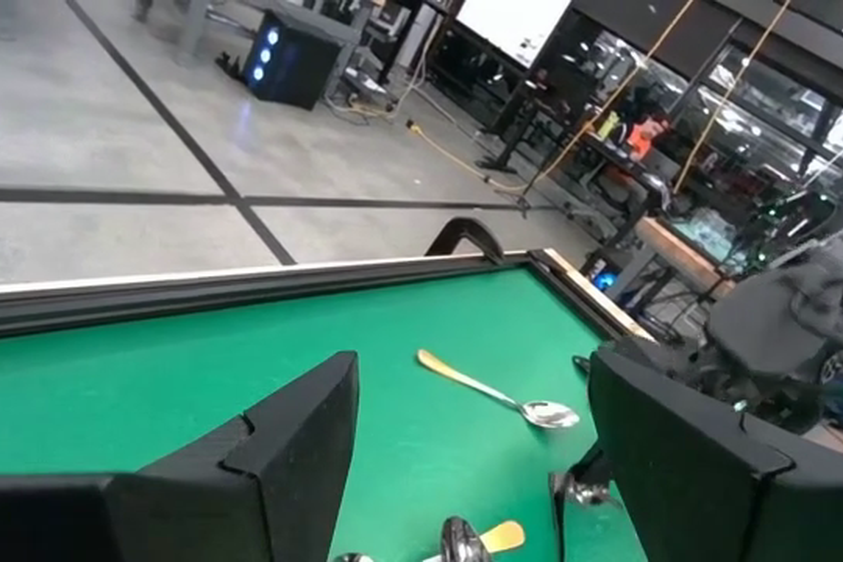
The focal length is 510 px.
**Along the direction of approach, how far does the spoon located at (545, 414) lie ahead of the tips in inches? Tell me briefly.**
About 12.6 inches, forward only.

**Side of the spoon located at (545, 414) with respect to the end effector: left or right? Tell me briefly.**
I'm going with right.

